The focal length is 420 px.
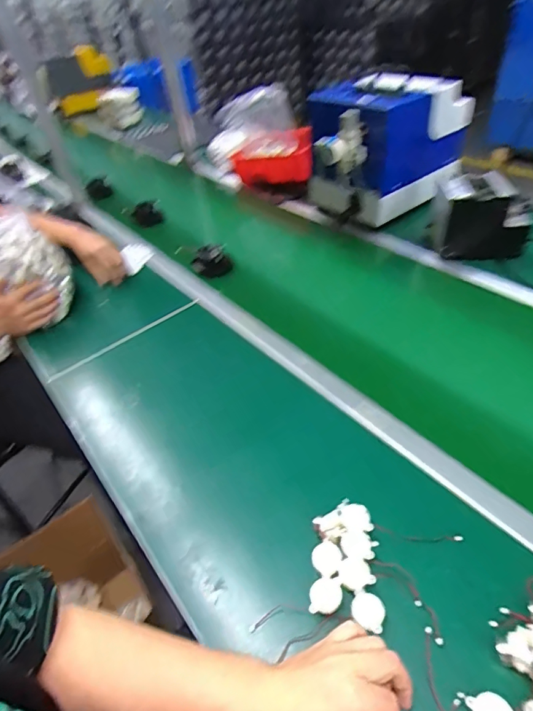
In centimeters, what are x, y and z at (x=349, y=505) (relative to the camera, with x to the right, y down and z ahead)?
(10.4, 18.8, 53.3)

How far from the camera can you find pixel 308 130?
1.10m

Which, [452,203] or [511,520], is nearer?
[511,520]

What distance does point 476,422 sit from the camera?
93.3cm

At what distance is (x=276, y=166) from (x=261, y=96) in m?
0.21

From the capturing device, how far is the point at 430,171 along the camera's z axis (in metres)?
1.04

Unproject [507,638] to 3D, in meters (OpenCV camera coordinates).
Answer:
(0.237, 0.279, 0.418)

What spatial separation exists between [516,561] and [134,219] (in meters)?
1.15

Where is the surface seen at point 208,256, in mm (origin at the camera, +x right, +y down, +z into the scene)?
(-141, -239, 1028)

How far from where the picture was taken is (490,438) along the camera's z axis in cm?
91.5

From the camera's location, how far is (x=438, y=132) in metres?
0.99

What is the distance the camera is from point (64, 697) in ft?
1.21

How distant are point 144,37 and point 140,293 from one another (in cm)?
197.7

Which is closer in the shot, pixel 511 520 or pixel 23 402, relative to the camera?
pixel 511 520

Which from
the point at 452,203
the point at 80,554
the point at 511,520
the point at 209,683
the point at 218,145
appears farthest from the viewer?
the point at 218,145

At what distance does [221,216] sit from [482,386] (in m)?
0.95

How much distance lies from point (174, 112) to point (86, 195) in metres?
0.44

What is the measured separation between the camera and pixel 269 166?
127.9 centimetres

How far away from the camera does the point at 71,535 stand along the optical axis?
1.02m

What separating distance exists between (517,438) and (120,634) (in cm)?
82.7

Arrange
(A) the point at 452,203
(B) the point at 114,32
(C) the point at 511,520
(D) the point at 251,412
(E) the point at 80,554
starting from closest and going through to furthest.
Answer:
(C) the point at 511,520, (D) the point at 251,412, (A) the point at 452,203, (E) the point at 80,554, (B) the point at 114,32

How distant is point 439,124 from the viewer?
987mm

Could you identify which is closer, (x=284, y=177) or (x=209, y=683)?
(x=209, y=683)
